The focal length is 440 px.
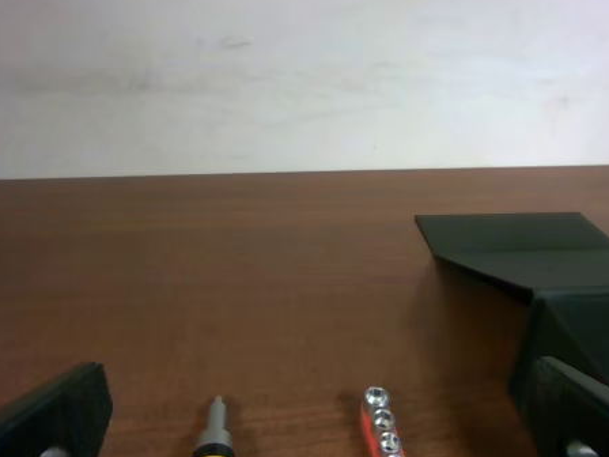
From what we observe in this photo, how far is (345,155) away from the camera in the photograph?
64.7 cm

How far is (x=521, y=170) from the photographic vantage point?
653mm

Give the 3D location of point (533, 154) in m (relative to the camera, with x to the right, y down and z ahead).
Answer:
(0.350, -0.113, 0.658)

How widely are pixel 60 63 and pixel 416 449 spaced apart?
59.8 centimetres

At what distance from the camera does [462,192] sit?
58.9 centimetres

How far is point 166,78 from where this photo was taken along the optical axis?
58.5cm

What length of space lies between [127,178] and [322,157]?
0.925ft

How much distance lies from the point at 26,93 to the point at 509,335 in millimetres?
638

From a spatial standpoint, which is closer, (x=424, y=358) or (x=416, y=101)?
(x=424, y=358)

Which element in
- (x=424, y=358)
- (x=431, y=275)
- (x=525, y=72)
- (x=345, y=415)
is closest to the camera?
(x=345, y=415)

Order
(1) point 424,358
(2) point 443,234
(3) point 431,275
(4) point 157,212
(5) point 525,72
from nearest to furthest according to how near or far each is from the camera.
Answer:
(1) point 424,358 < (3) point 431,275 < (2) point 443,234 < (4) point 157,212 < (5) point 525,72

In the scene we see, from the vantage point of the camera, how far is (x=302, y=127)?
0.62m

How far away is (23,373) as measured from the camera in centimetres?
33.1

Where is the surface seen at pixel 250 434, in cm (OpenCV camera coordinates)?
(-3.4, 13.1, 28.2)

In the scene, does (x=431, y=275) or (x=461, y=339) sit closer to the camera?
(x=461, y=339)

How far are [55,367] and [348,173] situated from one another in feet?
1.45

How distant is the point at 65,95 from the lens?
59.1 centimetres

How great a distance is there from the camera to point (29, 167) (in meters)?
0.64

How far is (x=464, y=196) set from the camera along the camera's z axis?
580 mm

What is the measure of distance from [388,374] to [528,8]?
513 millimetres

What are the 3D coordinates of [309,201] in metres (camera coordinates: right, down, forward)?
(0.007, -0.034, 0.569)

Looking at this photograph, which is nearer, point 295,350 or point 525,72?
point 295,350

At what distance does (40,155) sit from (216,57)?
0.29 m
